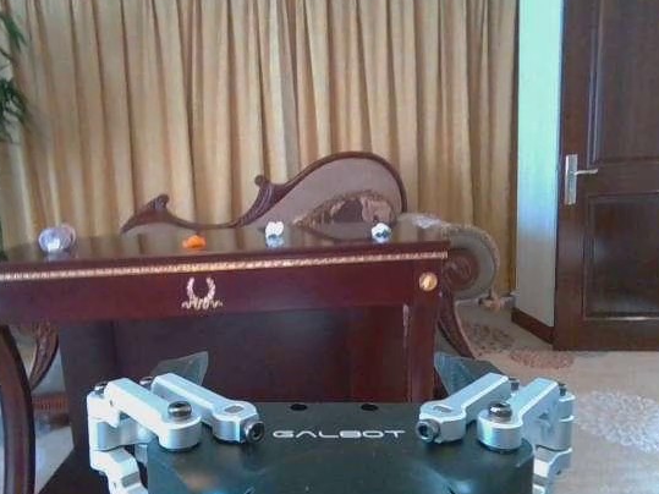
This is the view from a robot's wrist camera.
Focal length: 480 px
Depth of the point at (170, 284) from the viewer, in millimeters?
Roughly 1111 millimeters from the viewpoint.

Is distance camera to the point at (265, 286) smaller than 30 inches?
No.

